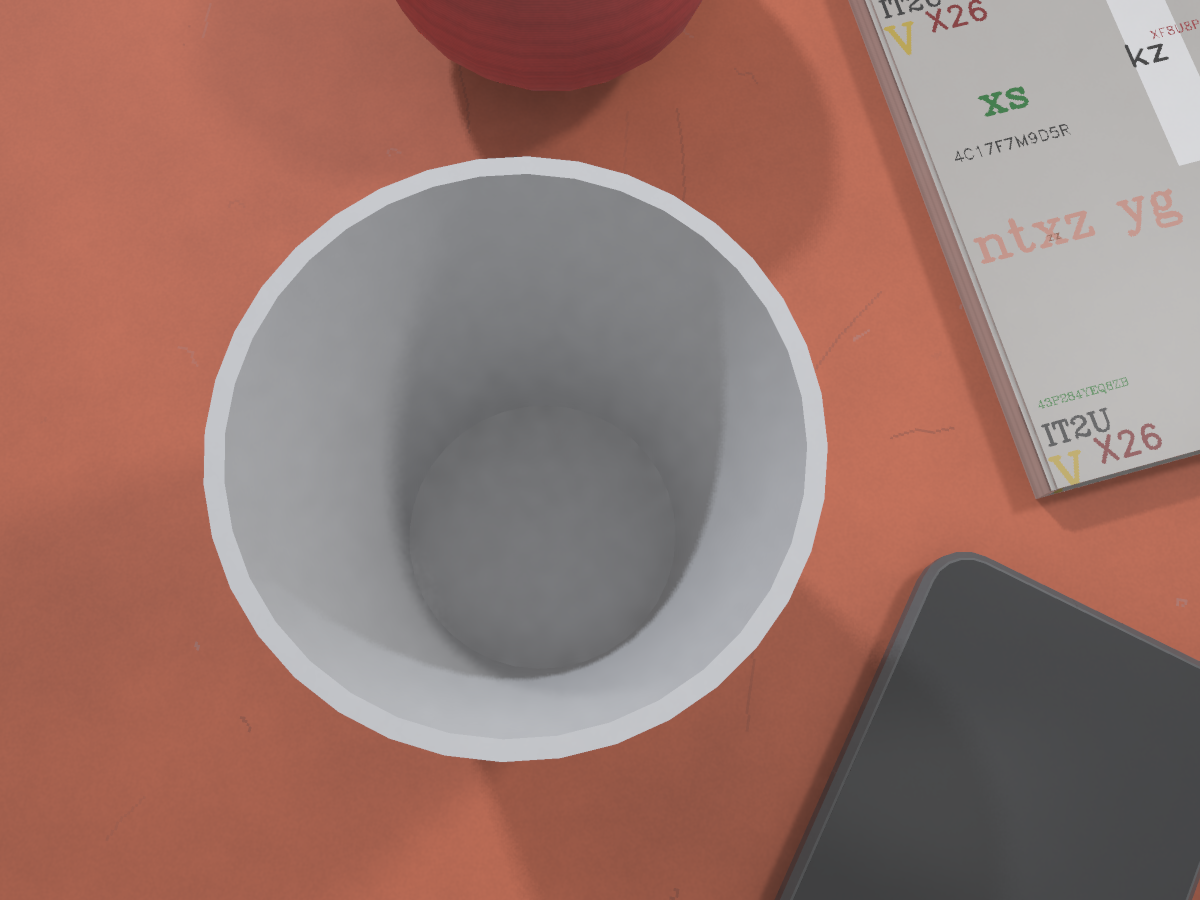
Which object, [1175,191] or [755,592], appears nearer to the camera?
[755,592]

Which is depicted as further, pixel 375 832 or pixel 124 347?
pixel 124 347

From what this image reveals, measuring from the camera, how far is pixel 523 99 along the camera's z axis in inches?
10.71

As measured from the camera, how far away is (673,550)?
24.1 centimetres

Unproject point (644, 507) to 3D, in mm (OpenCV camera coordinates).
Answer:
(10, 13, 243)

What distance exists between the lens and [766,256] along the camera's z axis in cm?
26.2

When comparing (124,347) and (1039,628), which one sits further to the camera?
(124,347)

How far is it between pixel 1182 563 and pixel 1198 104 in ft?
0.354

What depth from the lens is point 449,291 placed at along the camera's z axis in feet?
0.653

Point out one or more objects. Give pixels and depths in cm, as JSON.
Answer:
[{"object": "cup", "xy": [515, 459], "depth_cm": 24.6}]

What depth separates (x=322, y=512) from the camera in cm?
19.6

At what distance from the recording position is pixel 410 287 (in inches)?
7.58

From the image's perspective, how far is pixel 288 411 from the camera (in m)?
0.182

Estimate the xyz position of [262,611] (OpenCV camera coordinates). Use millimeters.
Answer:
(-48, 23, 157)

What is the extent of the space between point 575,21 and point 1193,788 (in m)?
0.199

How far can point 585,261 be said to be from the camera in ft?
0.634

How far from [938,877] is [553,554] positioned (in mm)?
101

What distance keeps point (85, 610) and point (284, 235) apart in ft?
0.314
